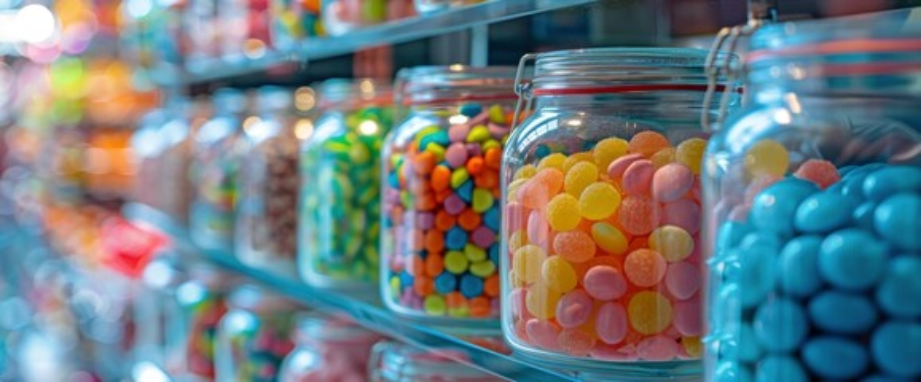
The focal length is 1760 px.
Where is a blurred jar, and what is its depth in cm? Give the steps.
Location: (343, 185)
Endpoints: (333, 285), (356, 80)
Apparent span = √((356 − 333)² + (285 − 80)²) = 206 px
Actual span ≈ 16.1 cm
Depth = focal length × actual span / apparent span = 1760 × 16.1 / 206 = 137.6 cm
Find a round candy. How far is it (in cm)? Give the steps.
Location: (851, 260)
Endpoints: (819, 257), (885, 261)
Apparent span = √((885 − 819)² + (261 − 257)²) = 66 px
Actual span ≈ 2.7 cm
Depth = focal length × actual span / apparent span = 1760 × 2.7 / 66 = 72.0 cm
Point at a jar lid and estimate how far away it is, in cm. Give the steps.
Location: (620, 70)
Endpoints: (523, 64), (735, 58)
Apparent span = √((735 − 523)² + (64 − 58)²) = 212 px
Actual span ≈ 11.7 cm
Depth = focal length × actual span / apparent span = 1760 × 11.7 / 212 = 97.1 cm
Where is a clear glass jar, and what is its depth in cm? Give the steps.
Location: (607, 214)
Endpoints: (598, 370), (614, 51)
Apparent span = √((614 − 598)² + (370 − 51)²) = 319 px
Actual span ≈ 17.2 cm
Depth = focal length × actual span / apparent span = 1760 × 17.2 / 319 = 94.9 cm
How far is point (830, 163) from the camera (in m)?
0.800
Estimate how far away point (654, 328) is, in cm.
93.0
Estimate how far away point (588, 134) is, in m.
0.978
